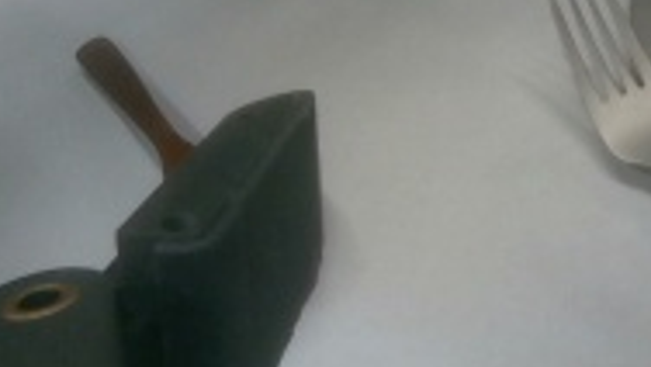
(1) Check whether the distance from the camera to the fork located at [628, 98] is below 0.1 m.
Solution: No.
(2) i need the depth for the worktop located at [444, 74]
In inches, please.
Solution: Looks like 10.0 in.
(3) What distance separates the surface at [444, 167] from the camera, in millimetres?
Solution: I'd say 230 mm.
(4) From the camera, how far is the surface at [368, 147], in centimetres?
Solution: Roughly 24.8 cm from the viewpoint.
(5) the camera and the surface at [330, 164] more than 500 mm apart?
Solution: No.
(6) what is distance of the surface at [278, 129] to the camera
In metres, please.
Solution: About 0.091 m.
